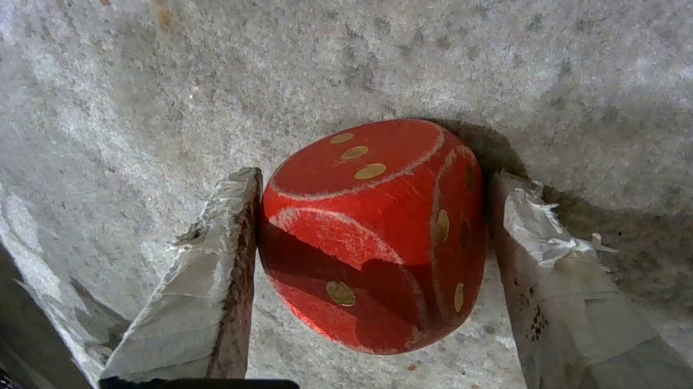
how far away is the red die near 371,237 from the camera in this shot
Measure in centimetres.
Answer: It's about 8.6 cm away.
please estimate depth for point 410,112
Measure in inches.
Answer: The depth is 4.8 in.
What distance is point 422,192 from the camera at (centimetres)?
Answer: Maybe 8.8 cm.
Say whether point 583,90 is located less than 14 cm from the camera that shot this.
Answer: Yes
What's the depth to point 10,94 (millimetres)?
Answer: Estimated at 237 mm.
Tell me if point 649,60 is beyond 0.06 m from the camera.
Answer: Yes
